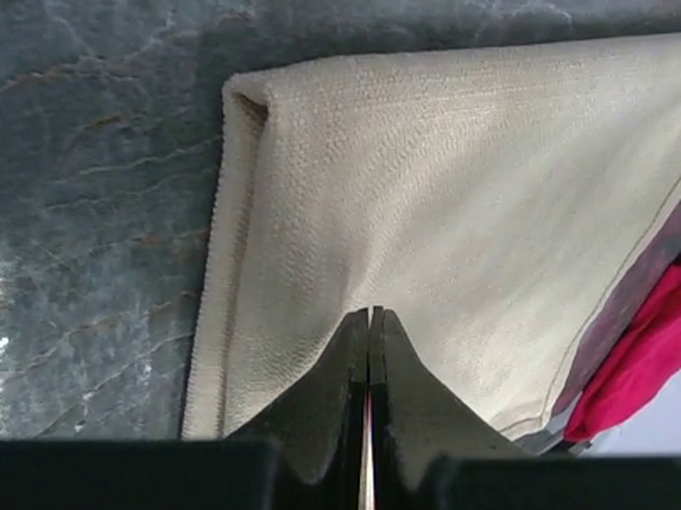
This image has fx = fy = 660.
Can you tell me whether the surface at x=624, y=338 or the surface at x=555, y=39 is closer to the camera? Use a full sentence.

Of the surface at x=555, y=39 and the surface at x=624, y=338, the one nearer the lens is the surface at x=555, y=39.

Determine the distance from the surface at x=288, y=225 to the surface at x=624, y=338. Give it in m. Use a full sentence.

The estimated distance from the surface at x=624, y=338 to the surface at x=288, y=225 is 0.427 m.

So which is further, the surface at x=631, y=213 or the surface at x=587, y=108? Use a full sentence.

Seen from the camera, of the surface at x=631, y=213 and the surface at x=587, y=108 the further one is the surface at x=631, y=213.

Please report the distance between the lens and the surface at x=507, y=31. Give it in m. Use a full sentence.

The range from the camera to the surface at x=507, y=31 is 0.151 m.

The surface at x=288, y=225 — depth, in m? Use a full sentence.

The distance from the camera to the surface at x=288, y=225 is 0.126 m.

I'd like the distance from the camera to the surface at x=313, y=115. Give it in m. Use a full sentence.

Along the camera's viewing axis, the surface at x=313, y=115 is 0.113 m out.

